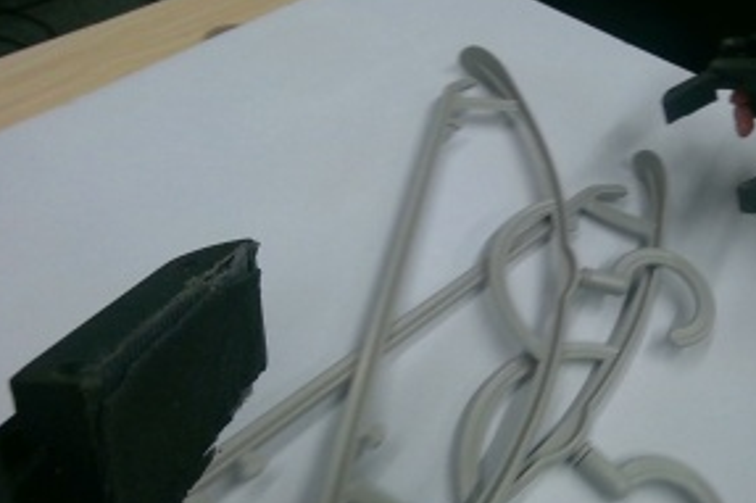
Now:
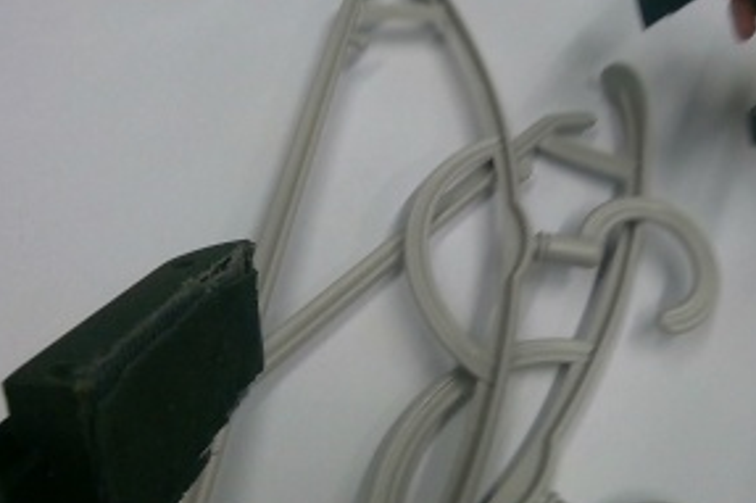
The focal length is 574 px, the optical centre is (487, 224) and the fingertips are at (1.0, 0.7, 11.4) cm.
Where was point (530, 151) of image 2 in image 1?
[578, 211]
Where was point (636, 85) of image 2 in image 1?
[659, 167]
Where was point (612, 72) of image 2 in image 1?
[641, 156]
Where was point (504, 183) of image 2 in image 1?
[558, 231]
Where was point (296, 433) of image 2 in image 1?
[412, 387]
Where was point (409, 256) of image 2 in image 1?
[491, 275]
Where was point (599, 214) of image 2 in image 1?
[627, 258]
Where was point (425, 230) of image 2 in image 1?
[502, 259]
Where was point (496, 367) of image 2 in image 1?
[552, 353]
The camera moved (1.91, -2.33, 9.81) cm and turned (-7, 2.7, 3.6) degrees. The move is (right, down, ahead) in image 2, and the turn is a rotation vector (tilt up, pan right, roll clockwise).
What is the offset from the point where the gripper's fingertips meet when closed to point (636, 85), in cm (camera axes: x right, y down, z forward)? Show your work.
Same point in image 1: (659, 167)
Lens distortion: small
Corrected for the turn = (659, 167) rotated by (7, -2.7, -3.6) degrees = (627, 86)
Disparity in x = 627 − 636 = -9 px, too small to triangulate
Depth by eye ≈ 31.7 cm
Right of the camera = (x − centre x) × depth / focal length = (636 − 487) × 31.7 / 574 = 8.2 cm
Down from the camera = (y − centre y) × depth / focal length = (85 − 224) × 31.7 / 574 = -7.7 cm
Offset = (right, down, depth) − fingertips = (8.2, -7.7, 31.7) − (1.0, 0.7, 11.4) = (7.2, -8.4, 20.3) cm
Between the fingers? no
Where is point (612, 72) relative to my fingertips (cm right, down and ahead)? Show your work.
Same point in image 1: (641, 156)
Lens distortion: small
Corrected for the turn = (641, 156) rotated by (7, -2.7, -3.6) degrees = (609, 76)
Disparity in y = 76 − 72 = 4 px, too small to triangulate
Depth by eye ≈ 32.7 cm
Right of the camera = (x − centre x) × depth / focal length = (612 − 487) × 32.7 / 574 = 7.1 cm
Down from the camera = (y − centre y) × depth / focal length = (72 − 224) × 32.7 / 574 = -8.7 cm
Offset = (right, down, depth) − fingertips = (7.1, -8.7, 32.7) − (1.0, 0.7, 11.4) = (6.1, -9.4, 21.3) cm
Between the fingers? no
